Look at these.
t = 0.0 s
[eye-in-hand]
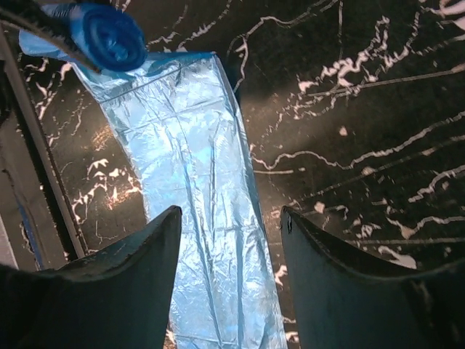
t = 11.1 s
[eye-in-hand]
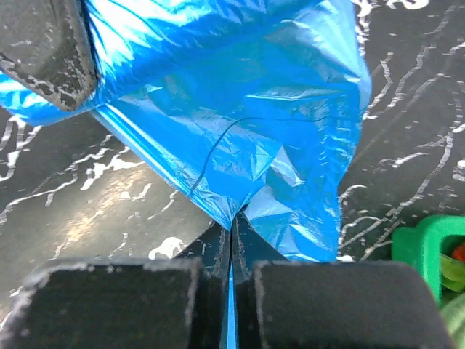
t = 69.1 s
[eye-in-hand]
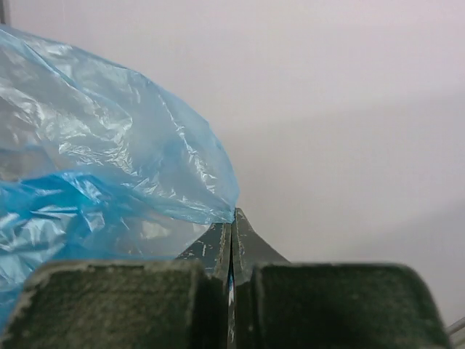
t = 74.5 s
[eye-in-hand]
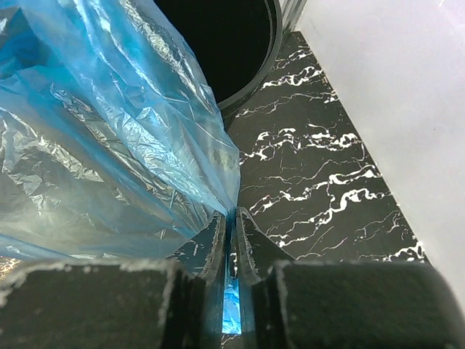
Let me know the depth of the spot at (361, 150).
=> 21.6 inches.
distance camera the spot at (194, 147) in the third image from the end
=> 4.2 inches.
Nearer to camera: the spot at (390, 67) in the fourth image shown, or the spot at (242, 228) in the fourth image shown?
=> The spot at (242, 228) in the fourth image shown.
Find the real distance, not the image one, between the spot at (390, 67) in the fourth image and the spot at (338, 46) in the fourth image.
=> 5.0 inches.
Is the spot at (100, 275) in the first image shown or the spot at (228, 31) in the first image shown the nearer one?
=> The spot at (100, 275) in the first image shown.
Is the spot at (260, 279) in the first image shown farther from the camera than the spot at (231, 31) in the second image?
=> Yes.
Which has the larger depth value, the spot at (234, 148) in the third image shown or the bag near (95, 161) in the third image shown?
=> The spot at (234, 148) in the third image shown.
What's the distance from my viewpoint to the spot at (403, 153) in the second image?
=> 9.6 inches.
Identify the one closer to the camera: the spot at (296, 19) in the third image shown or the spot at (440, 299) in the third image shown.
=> The spot at (296, 19) in the third image shown.
